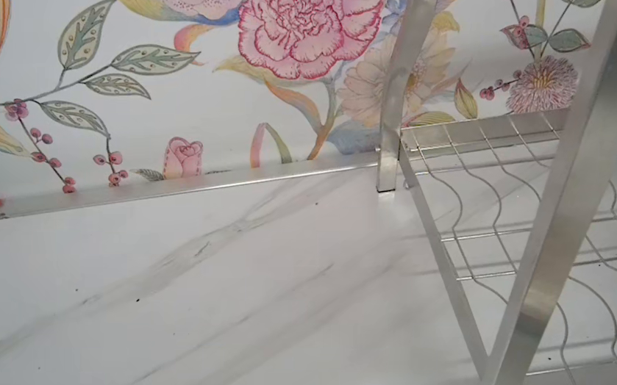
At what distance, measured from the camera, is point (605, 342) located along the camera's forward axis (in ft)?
1.384

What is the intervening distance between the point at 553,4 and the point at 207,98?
1.329ft

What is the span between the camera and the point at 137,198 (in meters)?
0.575

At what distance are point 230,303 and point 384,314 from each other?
144mm

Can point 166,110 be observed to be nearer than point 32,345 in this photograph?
No

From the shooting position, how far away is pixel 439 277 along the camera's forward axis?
47.7 centimetres

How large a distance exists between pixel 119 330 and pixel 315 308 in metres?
0.180

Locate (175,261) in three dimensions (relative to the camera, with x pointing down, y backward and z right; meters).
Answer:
(0.065, -0.508, -0.136)

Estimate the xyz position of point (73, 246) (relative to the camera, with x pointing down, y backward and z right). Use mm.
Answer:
(52, -529, -251)

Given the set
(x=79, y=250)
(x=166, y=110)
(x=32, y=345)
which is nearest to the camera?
(x=32, y=345)

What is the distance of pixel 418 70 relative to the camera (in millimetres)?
578

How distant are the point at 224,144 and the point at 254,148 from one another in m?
0.037

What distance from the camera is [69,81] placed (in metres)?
0.521

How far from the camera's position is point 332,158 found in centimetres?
63.1

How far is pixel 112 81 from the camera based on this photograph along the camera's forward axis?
0.528 m

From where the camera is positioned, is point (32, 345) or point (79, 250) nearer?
point (32, 345)

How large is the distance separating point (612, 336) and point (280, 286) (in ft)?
0.957

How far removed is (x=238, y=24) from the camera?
1.671 feet

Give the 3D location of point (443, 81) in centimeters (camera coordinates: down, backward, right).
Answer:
(-12.6, -59.2, 16.3)

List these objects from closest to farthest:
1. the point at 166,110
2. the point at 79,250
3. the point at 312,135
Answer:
the point at 79,250
the point at 166,110
the point at 312,135

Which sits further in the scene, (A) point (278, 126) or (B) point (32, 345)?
(A) point (278, 126)

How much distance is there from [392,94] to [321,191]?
14.7 cm

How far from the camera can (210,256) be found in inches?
20.05
